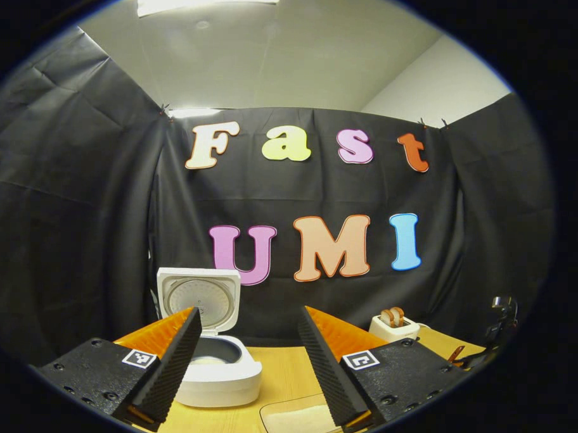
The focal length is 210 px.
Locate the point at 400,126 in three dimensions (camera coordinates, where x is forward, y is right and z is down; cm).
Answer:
(96.8, 69.5, -59.3)

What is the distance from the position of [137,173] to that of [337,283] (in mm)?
1043

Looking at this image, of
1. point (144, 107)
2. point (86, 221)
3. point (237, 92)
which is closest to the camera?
point (86, 221)

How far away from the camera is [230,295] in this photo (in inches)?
20.42

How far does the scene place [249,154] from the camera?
2.999ft

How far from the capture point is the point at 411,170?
0.90 metres

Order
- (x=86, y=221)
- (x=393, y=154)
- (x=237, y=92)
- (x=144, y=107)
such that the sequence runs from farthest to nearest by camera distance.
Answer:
(x=237, y=92) → (x=393, y=154) → (x=144, y=107) → (x=86, y=221)

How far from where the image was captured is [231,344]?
46.9 centimetres

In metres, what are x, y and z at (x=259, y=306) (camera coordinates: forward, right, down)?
(0.771, -0.111, 0.433)

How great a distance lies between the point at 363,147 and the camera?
0.91m

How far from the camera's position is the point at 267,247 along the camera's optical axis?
81.2cm

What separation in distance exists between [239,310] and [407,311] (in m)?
0.76

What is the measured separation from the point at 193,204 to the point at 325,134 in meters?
0.75

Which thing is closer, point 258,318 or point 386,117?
point 258,318

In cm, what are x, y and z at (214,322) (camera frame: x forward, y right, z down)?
(51.7, -21.6, 37.7)

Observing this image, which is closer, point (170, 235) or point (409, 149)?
point (170, 235)

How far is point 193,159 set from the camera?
3.002 feet

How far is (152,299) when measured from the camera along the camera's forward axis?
0.70 metres

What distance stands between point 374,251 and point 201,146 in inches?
40.33

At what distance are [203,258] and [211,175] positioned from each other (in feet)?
1.46

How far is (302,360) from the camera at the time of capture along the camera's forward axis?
0.53 meters

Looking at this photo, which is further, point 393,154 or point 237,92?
point 237,92

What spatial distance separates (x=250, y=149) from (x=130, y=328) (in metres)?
1.09
